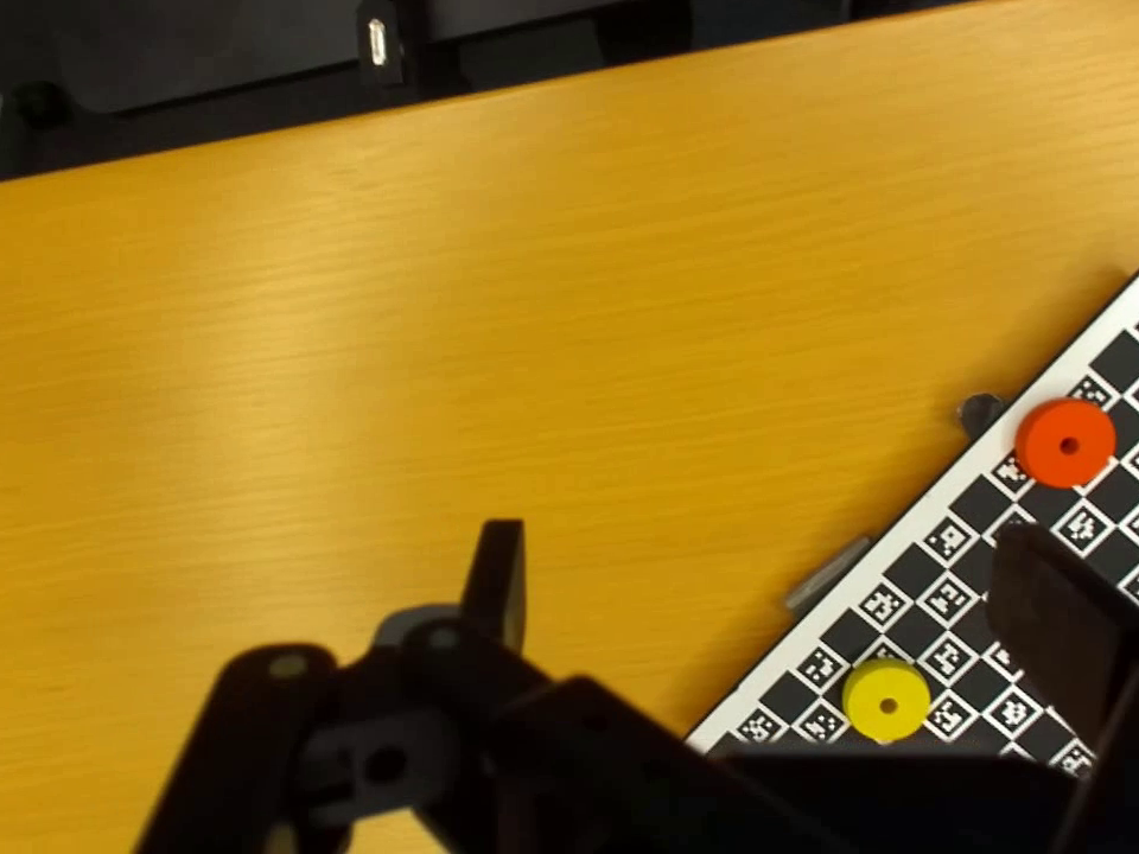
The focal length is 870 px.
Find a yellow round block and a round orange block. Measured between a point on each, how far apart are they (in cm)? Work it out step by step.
Yellow round block: pixel (885, 695), depth ≈ 38.2 cm
Round orange block: pixel (1064, 437), depth ≈ 35.3 cm
Offset in the image plane ≈ 13.0 cm
Depth offset = 38.2 - 35.3 = 2.9 cm
Distance = √(offset in the image plane² + depth offset²) = √(13.0² + 2.9²) = 13.3 cm
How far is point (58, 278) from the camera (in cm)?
42.1
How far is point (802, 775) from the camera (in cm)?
9.2
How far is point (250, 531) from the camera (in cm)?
43.1
